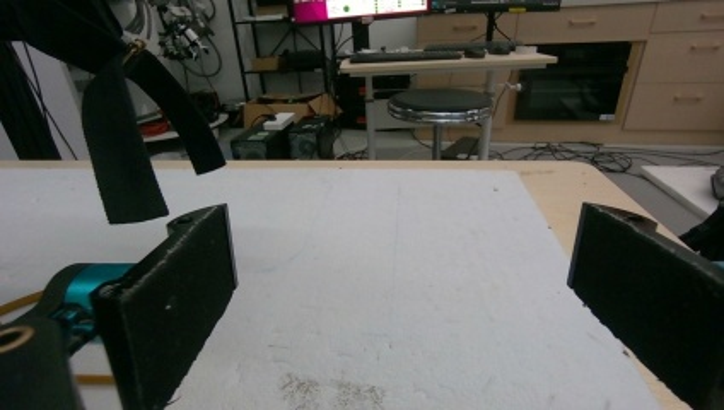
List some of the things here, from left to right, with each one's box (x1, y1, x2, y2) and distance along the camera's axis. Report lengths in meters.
- black metal shelf: [227, 0, 331, 99]; 3.234 m
- cardboard box: [244, 94, 342, 128]; 2.587 m
- cardboard box: [251, 56, 283, 72]; 3.038 m
- small white desk: [340, 53, 557, 159]; 1.362 m
- black keyboard: [350, 51, 463, 63]; 1.483 m
- round black stool: [388, 89, 492, 159]; 1.065 m
- wooden drawer cabinet: [417, 14, 517, 46]; 2.342 m
- black keyboard: [423, 39, 521, 51]; 1.581 m
- black computer mouse: [463, 48, 487, 58]; 1.461 m
- black oven: [514, 43, 632, 121]; 2.347 m
- wooden drawer cabinet: [516, 3, 656, 44]; 2.141 m
- wooden drawer cabinet: [627, 84, 724, 132]; 2.302 m
- wooden drawer cabinet: [639, 31, 724, 84]; 2.162 m

